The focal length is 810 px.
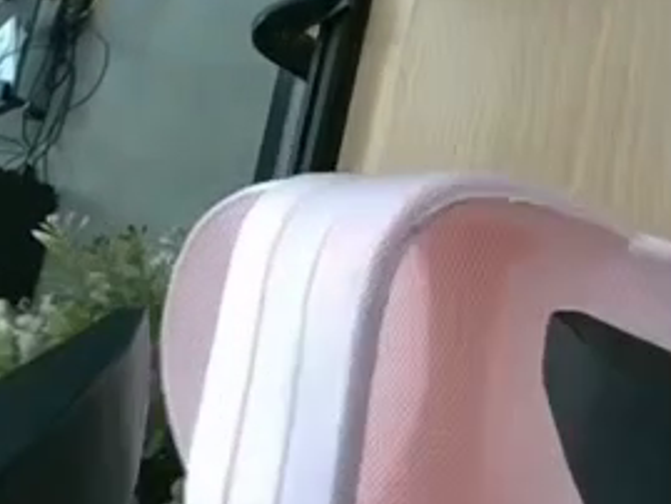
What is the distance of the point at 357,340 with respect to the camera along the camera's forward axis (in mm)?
115

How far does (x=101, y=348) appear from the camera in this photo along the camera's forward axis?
3.54 inches

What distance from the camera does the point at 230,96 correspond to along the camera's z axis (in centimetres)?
214.6

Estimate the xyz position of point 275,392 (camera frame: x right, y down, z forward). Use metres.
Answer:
(-0.010, 0.022, 0.127)

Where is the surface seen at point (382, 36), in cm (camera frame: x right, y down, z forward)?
(2.6, -12.1, 45.1)

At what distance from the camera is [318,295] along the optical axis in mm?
124

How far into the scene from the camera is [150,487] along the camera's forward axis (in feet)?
0.75

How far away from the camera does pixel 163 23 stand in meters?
2.49

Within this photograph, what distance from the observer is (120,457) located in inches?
3.62

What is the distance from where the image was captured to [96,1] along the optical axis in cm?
287.8

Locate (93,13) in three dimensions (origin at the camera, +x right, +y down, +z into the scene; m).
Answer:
(-0.894, -0.877, 2.875)

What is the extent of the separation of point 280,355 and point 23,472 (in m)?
0.06

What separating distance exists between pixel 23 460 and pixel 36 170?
2.99m

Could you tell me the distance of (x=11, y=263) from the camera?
2572 millimetres
